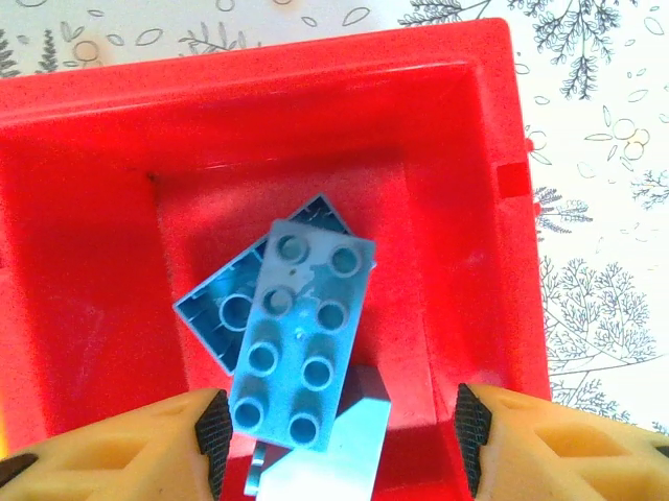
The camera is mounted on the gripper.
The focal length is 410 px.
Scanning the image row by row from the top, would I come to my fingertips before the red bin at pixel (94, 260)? no
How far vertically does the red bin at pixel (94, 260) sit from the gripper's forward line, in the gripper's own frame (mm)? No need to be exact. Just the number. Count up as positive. +22
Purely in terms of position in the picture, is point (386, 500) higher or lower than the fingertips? lower
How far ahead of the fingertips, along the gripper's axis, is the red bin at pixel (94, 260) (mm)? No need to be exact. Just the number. 31
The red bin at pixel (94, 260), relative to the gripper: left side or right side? left
